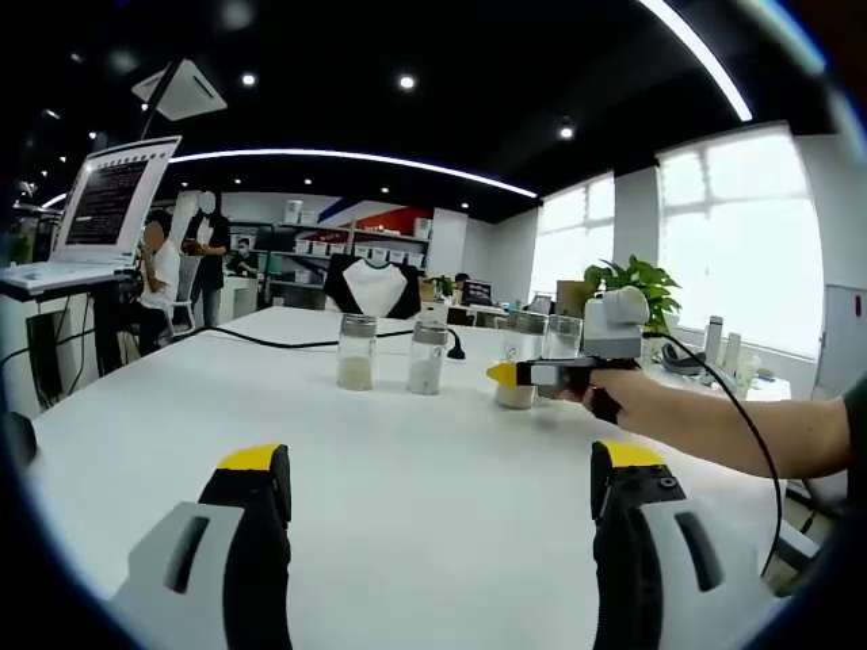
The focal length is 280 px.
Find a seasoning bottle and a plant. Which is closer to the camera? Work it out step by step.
Seasoning bottle: pixel (356, 328), depth ≈ 32.3 cm
Plant: pixel (648, 278), depth ≈ 75.7 cm
Depths: 32.3 < 75.7
Closer: seasoning bottle
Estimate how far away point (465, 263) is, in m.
5.400
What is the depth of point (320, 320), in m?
0.831
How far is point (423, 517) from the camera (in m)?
0.140
